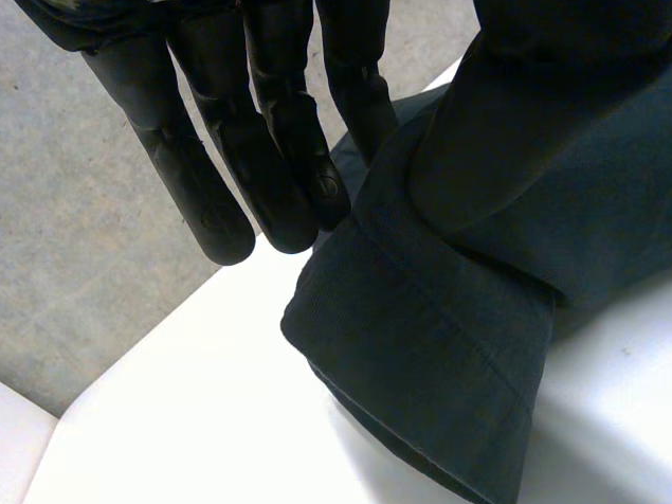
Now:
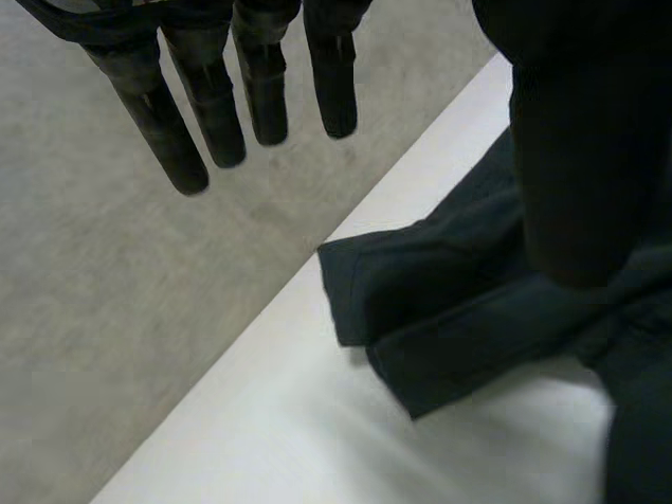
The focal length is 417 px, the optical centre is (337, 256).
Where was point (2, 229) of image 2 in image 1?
[53, 112]
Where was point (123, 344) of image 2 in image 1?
[154, 230]
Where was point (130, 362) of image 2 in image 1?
[159, 246]
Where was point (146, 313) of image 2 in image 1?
[175, 205]
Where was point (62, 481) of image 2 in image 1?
[100, 336]
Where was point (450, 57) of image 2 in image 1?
out of view
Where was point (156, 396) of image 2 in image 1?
[179, 279]
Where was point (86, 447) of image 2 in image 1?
[119, 312]
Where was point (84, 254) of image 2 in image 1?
[123, 144]
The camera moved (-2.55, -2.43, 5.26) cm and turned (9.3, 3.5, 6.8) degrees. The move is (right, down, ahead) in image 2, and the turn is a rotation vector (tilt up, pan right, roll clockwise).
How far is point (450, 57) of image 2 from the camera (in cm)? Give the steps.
Same point in image 1: out of view, so can't triangulate
Depth by eye ≈ 82.8 cm
